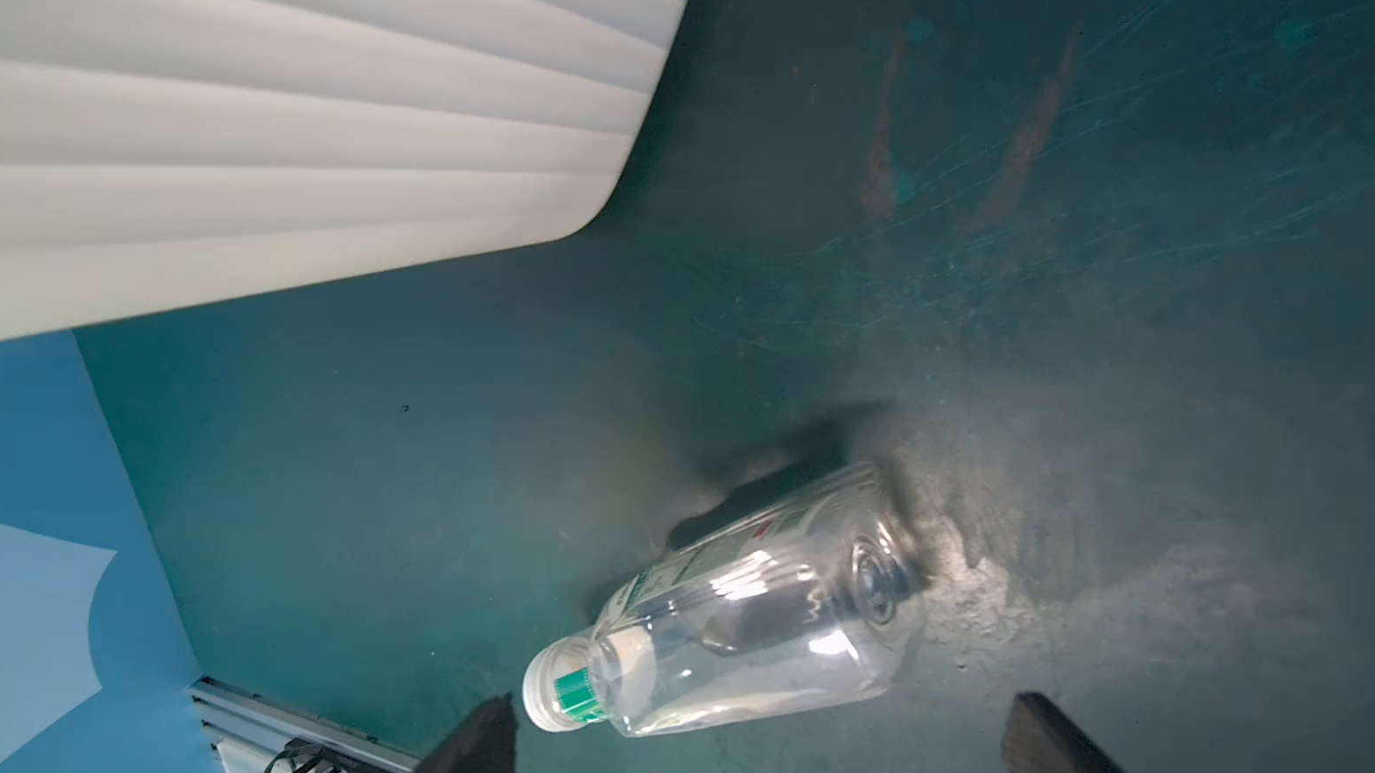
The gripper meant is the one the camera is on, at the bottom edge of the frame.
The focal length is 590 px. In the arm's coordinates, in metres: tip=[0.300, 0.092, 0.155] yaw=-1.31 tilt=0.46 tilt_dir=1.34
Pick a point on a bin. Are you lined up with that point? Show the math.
Bin: at (271, 88)
Spot straight below the gripper: (907, 458)
Gap right in the image ≈ -0.110 m
Gap up in the image ≈ 0.101 m
Image right, in the arm's axes = (cos(yaw), sin(yaw)) = (cos(-1.31), sin(-1.31)) = (0.258, -0.966)
Image up, in the arm's axes = (-sin(yaw), cos(yaw)) = (0.966, 0.258)
Move = gap right × image right + gap up × image up = -0.110 × (0.258, -0.966) + 0.101 × (0.966, 0.258) = (0.069, 0.132) m
New position = tip + move = (0.300, 0.092) + (0.069, 0.132) = (0.369, 0.224) m
Length of the move = √(0.069² + 0.132²) = 0.149 m
Lined up (within 0.02 m)? 0.149 ≥ 0.02, so no
